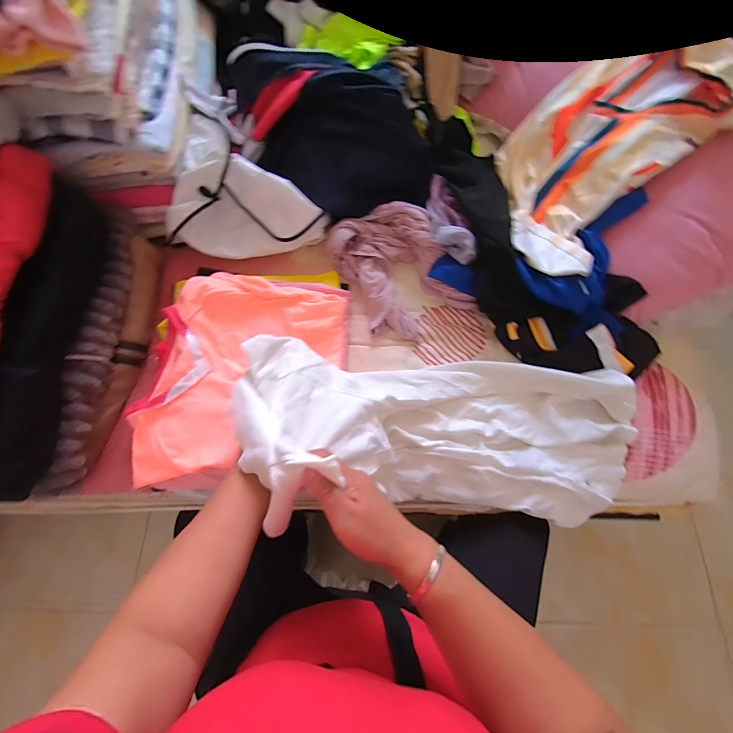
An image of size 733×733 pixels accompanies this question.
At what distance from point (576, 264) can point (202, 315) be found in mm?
628

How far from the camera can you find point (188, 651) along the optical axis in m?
0.28

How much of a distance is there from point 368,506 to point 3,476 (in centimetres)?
48.0

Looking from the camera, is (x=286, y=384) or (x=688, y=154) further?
(x=688, y=154)

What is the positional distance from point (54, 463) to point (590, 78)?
1093 mm

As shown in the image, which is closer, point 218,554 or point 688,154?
point 218,554

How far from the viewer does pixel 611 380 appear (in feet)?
1.74

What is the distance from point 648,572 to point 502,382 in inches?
32.78

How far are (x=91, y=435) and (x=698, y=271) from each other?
1.00 meters

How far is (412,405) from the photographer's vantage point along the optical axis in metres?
0.52

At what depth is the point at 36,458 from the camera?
448 millimetres

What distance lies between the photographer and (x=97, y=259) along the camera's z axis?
1.746ft

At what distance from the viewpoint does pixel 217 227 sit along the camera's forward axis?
2.064 ft

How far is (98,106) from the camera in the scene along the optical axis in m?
0.46

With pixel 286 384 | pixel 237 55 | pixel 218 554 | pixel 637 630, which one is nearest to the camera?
pixel 218 554

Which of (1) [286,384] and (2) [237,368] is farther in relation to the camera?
(2) [237,368]

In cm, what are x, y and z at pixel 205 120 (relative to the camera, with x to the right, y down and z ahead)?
(-28.6, -43.5, 58.4)

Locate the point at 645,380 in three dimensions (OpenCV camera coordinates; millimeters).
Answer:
(486, 24, 574)

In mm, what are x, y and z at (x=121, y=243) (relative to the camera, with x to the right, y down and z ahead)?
(-413, -207, 555)

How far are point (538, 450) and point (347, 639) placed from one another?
38.3cm

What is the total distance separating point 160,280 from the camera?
624 millimetres

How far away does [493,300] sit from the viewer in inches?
22.34

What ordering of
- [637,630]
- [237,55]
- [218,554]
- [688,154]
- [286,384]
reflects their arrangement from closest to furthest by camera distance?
[218,554] < [286,384] < [688,154] < [237,55] < [637,630]
